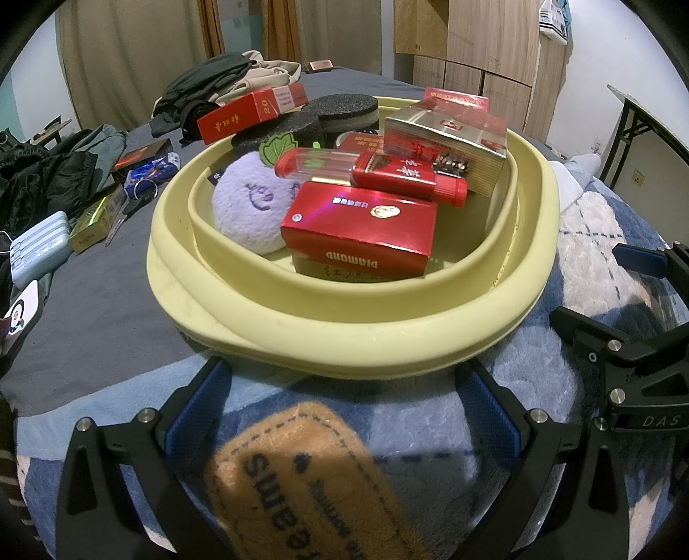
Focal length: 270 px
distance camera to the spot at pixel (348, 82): 37.9 cm.
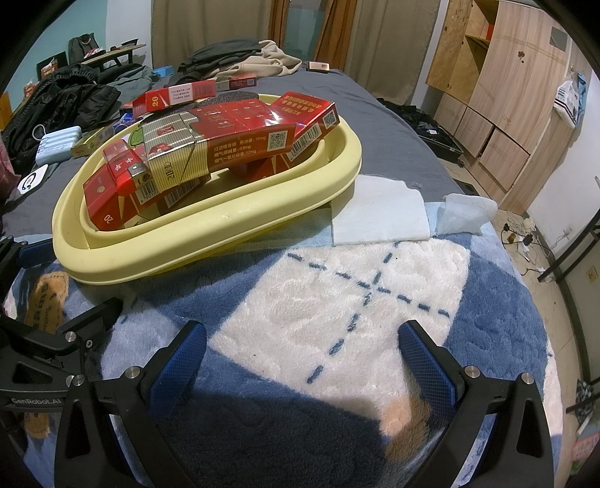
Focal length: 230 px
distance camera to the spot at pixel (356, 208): 14.9 cm.
